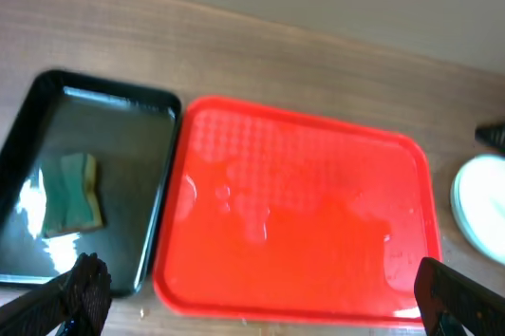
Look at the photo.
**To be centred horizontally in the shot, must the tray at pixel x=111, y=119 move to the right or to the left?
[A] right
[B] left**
[A] right

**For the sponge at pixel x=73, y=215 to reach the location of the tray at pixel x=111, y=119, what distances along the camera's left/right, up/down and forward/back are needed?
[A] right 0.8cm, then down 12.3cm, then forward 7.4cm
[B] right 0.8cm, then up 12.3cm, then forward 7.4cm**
[B] right 0.8cm, then up 12.3cm, then forward 7.4cm

